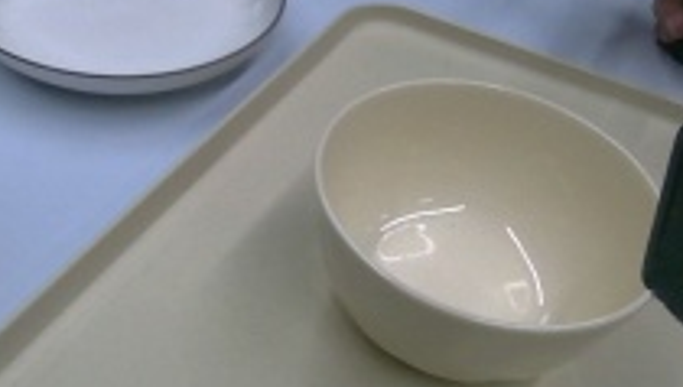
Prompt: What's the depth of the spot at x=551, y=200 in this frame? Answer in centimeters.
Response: 29.7 cm.

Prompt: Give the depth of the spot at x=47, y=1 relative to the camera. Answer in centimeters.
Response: 40.5 cm.

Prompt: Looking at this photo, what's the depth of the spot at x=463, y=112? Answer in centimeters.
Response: 29.5 cm.

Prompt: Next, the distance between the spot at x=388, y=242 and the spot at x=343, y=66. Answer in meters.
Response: 0.133 m.

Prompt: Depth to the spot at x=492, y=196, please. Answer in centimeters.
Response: 31.4 cm.

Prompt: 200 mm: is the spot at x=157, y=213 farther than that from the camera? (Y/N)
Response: Y.

